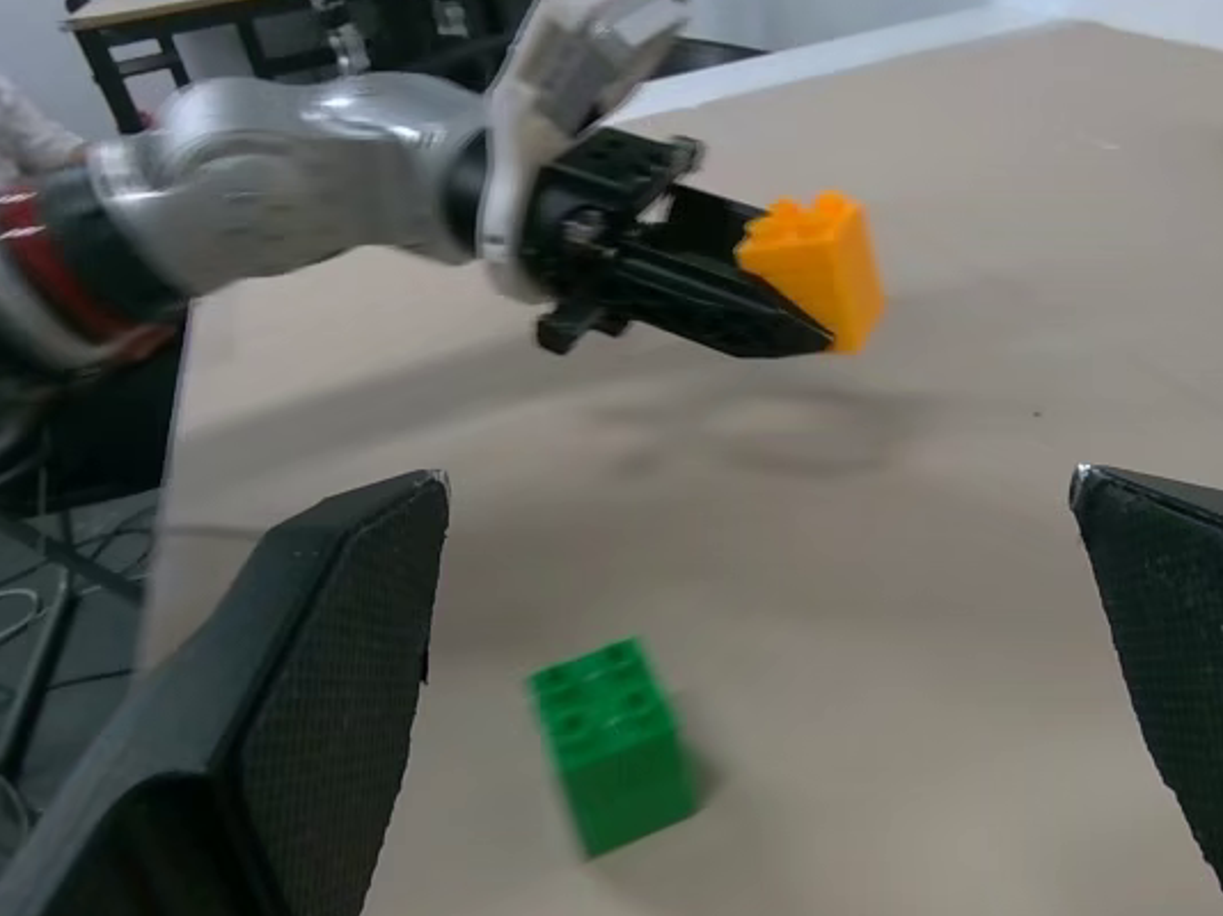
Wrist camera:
is the green cube at pixel (614, 745) thinner than 5 centimetres across Answer: Yes.
is the held yellow-orange cube at pixel (811, 269) thinner than 6 centimetres across Answer: Yes.
What would the held yellow-orange cube at pixel (811, 269) measure tip to tip? Round it. Answer: Roughly 5 centimetres at its longest.
Guess the length of the green cube at pixel (614, 745). Round it. Answer: Looks like 4 centimetres.
the held yellow-orange cube at pixel (811, 269) or the green cube at pixel (614, 745) nearer to camera Answer: The green cube is closer to the camera.
